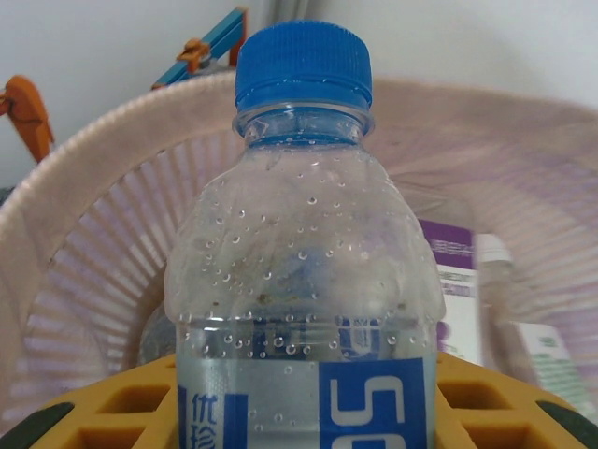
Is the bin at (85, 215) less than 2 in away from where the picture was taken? no
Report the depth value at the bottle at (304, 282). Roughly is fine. 2 in
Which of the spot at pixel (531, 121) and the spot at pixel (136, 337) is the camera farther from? the spot at pixel (136, 337)
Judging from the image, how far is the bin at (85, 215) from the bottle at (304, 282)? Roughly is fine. 3 in
